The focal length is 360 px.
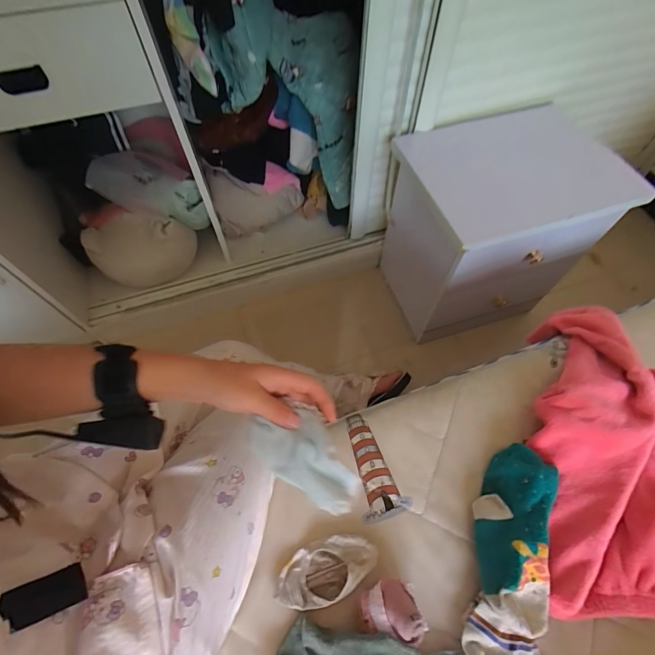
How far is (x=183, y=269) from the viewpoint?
98.2cm

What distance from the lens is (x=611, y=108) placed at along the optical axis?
39.78 inches

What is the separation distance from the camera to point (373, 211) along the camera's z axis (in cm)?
104.3

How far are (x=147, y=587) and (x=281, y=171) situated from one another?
98.3 cm

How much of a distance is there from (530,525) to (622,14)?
1024 millimetres

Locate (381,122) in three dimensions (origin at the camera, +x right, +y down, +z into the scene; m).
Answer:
(0.124, -0.473, 0.828)

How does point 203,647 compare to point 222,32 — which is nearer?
point 203,647

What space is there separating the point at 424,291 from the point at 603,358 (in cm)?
61.7

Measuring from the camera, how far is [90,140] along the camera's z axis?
88.8 cm

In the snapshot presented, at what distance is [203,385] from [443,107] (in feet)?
2.703

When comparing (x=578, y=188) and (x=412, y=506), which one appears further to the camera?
(x=578, y=188)

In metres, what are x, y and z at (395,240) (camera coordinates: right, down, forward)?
(0.199, -0.259, 1.062)

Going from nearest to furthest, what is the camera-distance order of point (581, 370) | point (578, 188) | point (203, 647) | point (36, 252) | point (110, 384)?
point (110, 384)
point (203, 647)
point (581, 370)
point (578, 188)
point (36, 252)

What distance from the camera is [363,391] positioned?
0.897 m

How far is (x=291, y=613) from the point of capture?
1.390ft

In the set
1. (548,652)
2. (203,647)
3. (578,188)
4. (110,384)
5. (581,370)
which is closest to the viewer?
(110,384)

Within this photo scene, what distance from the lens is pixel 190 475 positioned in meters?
0.406

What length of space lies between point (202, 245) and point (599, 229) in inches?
38.32

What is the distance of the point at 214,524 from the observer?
0.384 metres

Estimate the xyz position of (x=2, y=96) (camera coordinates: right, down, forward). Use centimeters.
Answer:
(-51.9, -37.0, 56.8)

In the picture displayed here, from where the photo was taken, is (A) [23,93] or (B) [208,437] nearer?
(B) [208,437]

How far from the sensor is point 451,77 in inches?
30.26

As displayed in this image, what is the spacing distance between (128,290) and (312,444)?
0.889m
